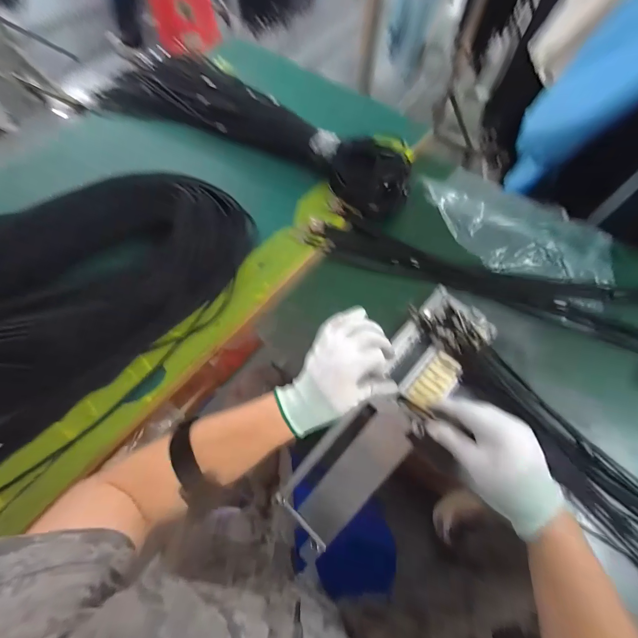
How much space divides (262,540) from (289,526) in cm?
4.8

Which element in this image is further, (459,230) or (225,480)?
(459,230)

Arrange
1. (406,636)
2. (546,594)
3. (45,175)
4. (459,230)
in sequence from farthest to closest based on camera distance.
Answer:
(45,175) → (459,230) → (406,636) → (546,594)

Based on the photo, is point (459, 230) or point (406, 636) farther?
point (459, 230)

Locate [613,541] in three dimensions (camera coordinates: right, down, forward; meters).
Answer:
(0.330, 0.250, 0.341)

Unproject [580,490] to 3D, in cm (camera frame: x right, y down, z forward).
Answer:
(31.1, 20.3, 36.1)

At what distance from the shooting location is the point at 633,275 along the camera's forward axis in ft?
1.963

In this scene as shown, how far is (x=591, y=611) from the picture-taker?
244mm

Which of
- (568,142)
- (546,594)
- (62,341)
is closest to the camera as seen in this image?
(546,594)

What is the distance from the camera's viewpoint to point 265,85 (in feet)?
2.855

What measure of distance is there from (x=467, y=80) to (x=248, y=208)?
1565mm

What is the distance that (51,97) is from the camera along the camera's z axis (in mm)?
1963

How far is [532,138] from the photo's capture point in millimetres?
746

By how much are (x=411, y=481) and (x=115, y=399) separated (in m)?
0.724

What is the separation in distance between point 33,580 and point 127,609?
60 mm

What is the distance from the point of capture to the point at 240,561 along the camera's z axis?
1.324 feet

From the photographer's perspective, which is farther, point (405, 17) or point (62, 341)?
point (405, 17)

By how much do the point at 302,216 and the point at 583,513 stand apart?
0.552m

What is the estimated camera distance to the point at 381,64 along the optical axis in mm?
1380

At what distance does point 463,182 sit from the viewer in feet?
1.950

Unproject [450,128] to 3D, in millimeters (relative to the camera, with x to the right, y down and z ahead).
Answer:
(672, -976, 1555)

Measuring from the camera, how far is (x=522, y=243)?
494mm

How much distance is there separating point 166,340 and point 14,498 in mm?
229
